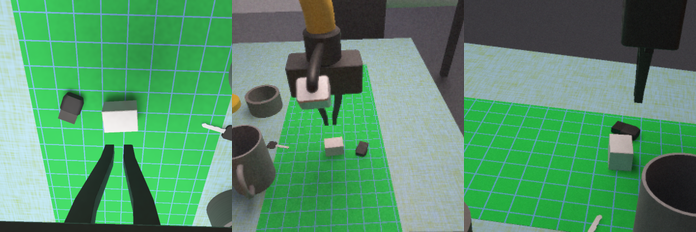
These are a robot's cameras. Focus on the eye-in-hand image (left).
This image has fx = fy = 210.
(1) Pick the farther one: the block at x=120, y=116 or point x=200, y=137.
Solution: Point x=200, y=137.
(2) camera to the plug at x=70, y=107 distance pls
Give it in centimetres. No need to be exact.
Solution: About 26 cm.
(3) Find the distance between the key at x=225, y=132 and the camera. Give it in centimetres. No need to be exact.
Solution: About 27 cm.
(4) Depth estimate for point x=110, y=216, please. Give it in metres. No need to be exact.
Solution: About 0.37 m.
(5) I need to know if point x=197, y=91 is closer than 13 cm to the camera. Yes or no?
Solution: No.
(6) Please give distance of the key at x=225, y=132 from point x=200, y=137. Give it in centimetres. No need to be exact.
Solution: About 3 cm.
